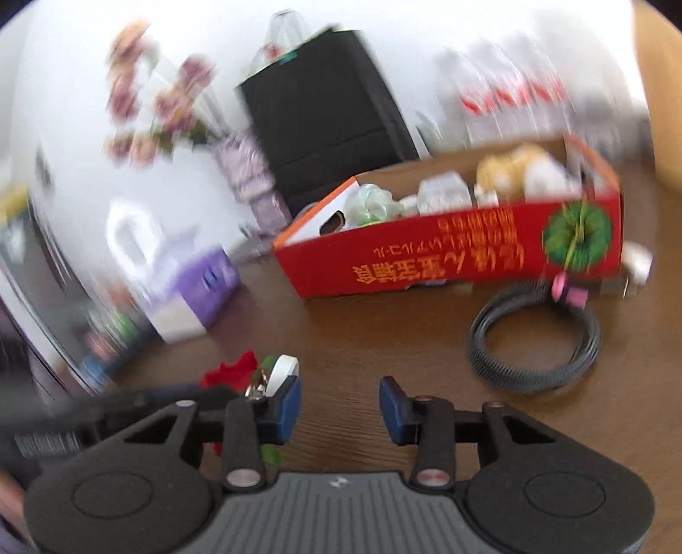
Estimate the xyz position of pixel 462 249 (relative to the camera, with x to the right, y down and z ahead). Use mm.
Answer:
(95, -23, 241)

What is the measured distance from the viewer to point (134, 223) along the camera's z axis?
50.0 centimetres

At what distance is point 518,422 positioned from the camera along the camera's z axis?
7.4 cm

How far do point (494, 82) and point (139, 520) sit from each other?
58.0cm

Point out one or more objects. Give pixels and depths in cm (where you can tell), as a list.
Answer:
- purple tissue box (196, 289): 42.0 cm
- black bag (321, 120): 50.5 cm
- flower vase (248, 176): 63.2 cm
- coiled black cable (534, 337)

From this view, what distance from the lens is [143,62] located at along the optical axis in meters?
0.58

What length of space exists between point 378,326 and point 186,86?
0.56m

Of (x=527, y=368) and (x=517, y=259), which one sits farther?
(x=517, y=259)

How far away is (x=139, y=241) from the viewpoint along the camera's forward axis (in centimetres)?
52.1

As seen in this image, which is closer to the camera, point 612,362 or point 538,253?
point 612,362

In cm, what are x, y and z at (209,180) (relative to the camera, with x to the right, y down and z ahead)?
(-36.4, -27.4, 82.2)

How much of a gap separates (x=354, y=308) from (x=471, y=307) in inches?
4.56

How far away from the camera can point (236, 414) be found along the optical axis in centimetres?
8.0

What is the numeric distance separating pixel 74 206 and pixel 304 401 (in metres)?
1.77

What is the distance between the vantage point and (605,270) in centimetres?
18.6

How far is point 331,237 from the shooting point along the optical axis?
28.8 cm

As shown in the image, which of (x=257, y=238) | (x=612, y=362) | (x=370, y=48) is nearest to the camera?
(x=612, y=362)

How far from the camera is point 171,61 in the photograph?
2.039ft
